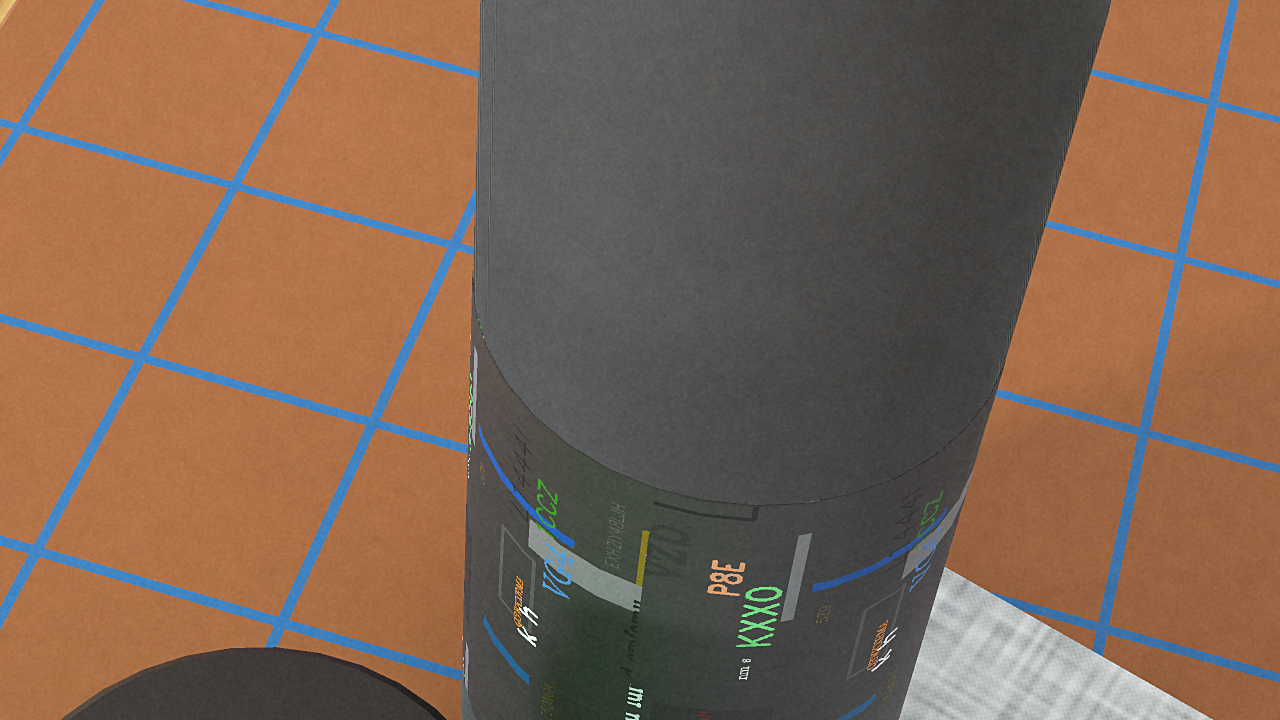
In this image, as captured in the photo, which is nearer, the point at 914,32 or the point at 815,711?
the point at 914,32

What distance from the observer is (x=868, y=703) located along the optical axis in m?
0.45

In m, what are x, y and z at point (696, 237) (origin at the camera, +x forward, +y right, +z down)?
(0.336, 0.008, -0.016)

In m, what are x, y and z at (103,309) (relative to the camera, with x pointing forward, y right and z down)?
(0.594, -0.127, -0.012)

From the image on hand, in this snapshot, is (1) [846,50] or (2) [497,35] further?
(2) [497,35]

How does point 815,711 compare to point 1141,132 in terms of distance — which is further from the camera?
point 1141,132

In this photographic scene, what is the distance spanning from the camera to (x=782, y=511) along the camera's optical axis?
383 mm

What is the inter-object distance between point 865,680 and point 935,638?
11.5 cm

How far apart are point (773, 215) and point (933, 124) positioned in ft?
0.08

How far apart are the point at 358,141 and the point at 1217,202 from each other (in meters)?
0.22

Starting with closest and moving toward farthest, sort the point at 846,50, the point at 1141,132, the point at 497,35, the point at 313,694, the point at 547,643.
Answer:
the point at 846,50, the point at 497,35, the point at 313,694, the point at 547,643, the point at 1141,132

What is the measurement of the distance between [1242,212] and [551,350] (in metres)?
0.32

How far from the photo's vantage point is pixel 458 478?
1.872 feet

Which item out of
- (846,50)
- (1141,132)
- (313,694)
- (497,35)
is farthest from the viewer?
(1141,132)

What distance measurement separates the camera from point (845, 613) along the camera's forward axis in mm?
414

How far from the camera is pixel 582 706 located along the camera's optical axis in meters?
0.44

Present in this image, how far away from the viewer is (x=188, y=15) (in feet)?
2.15

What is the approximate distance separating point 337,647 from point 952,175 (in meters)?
0.25

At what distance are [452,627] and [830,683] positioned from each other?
0.14m

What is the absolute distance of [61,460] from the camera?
0.57 metres

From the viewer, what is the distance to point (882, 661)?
17.32 inches

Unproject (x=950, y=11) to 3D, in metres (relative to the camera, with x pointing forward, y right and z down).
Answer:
(0.317, 0.039, -0.044)

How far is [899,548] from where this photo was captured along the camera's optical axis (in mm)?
407
